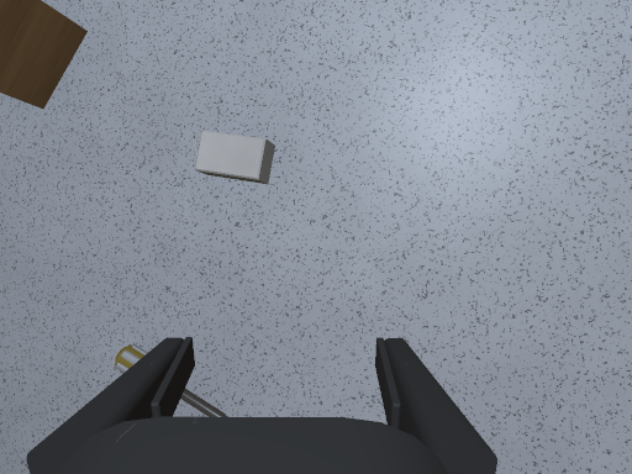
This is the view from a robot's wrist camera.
how far away is pixel column 274, row 206 from the camera in this shot
A: 8.5 centimeters B: 30.1 centimeters C: 16.0 centimeters
=> B
How much distance separates the camera from the block at column 235, row 157?
A: 28.8 centimeters B: 49.4 centimeters C: 84.7 centimeters D: 16.8 centimeters
=> A
distance camera pixel column 462, row 385
A: 26.5 centimeters B: 51.1 centimeters C: 98.3 centimeters D: 189.3 centimeters
=> A
